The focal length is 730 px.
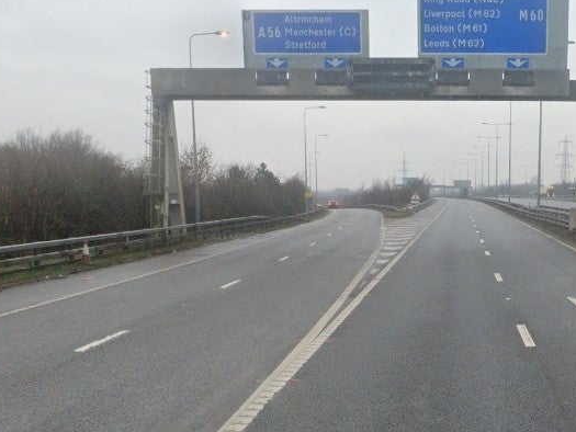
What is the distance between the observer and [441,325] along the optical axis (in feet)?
39.5

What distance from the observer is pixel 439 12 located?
26.8 m

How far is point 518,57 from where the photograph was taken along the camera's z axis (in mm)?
27017

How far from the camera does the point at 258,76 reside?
2822 centimetres

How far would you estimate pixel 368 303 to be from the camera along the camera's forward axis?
1460 cm

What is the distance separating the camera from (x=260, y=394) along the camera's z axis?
7.79 meters

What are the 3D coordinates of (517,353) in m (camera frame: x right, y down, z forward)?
(3.03, 1.81, 9.79)

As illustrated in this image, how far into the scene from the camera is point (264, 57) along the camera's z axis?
91.8 ft

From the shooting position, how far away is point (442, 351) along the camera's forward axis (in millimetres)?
9969

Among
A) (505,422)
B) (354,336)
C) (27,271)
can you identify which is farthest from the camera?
(27,271)

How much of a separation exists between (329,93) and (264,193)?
41.1 meters

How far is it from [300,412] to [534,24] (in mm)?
23316

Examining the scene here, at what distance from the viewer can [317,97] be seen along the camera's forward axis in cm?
2834

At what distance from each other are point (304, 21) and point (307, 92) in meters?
2.70

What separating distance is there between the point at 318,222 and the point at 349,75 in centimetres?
4048

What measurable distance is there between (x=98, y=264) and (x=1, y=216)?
5131mm

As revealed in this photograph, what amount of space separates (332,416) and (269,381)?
1510 millimetres

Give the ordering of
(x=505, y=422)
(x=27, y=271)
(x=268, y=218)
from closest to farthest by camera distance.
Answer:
(x=505, y=422), (x=27, y=271), (x=268, y=218)

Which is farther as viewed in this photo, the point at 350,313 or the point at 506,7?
the point at 506,7

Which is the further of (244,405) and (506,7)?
(506,7)

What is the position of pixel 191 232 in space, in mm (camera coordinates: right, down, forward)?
(-5304, 902, 40010)

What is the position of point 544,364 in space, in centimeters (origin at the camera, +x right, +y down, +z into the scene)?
(316, 182, 912)

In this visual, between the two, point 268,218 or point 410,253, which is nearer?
point 410,253
